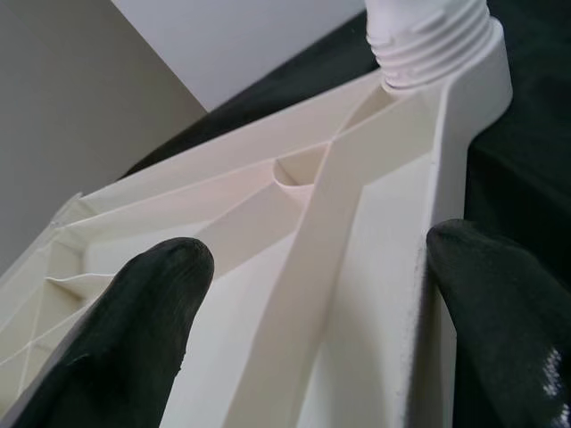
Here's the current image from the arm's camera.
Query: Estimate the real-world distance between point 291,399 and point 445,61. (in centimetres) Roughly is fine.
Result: roughly 15cm
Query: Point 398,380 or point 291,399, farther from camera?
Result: point 291,399
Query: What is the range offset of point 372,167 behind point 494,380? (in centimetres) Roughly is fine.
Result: roughly 11cm
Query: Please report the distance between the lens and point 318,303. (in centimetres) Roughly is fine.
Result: roughly 14cm
